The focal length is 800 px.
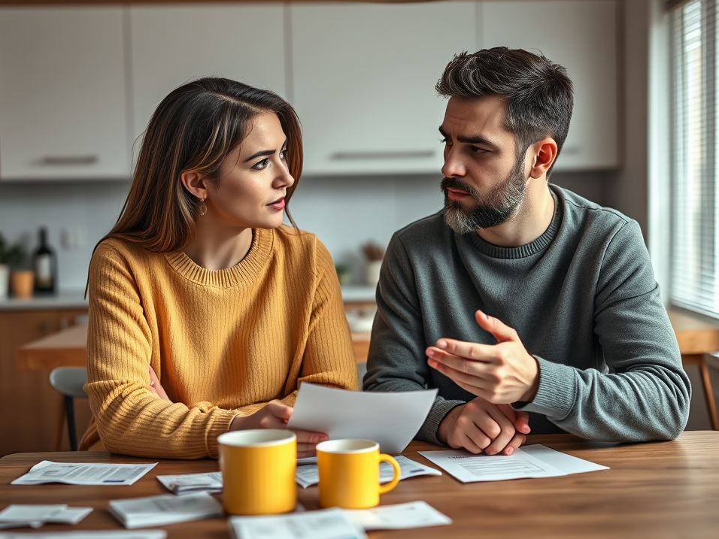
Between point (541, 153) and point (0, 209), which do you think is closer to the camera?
point (541, 153)

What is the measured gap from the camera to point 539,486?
1.11 meters

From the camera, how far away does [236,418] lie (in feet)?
4.36

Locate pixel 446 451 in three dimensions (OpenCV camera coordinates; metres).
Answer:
(0.14, 0.30, 1.32)

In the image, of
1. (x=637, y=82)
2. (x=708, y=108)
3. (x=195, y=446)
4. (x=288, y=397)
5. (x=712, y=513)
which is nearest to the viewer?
(x=712, y=513)

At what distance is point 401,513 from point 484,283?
0.72 meters

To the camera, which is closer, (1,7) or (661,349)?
(661,349)

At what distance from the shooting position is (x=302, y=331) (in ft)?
5.22

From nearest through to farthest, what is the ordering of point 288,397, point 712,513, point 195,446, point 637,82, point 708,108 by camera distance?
point 712,513 < point 195,446 < point 288,397 < point 708,108 < point 637,82

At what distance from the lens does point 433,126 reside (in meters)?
3.80

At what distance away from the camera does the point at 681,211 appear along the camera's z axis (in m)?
3.40

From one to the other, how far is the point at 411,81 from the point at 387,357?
243cm

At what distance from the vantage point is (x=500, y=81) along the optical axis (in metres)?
1.56

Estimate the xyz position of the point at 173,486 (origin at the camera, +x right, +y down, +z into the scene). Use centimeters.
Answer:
(-26, 31, 113)

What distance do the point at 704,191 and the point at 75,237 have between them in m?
3.02

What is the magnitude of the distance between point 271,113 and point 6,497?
885 millimetres

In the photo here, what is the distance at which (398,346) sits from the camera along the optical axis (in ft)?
5.31

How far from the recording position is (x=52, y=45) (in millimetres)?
3726

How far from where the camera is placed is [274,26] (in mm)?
3757

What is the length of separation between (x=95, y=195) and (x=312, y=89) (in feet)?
4.28

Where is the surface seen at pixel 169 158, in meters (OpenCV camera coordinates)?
(-0.38, -0.22, 1.59)

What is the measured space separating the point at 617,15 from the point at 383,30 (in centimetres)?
112

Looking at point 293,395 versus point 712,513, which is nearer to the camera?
point 712,513
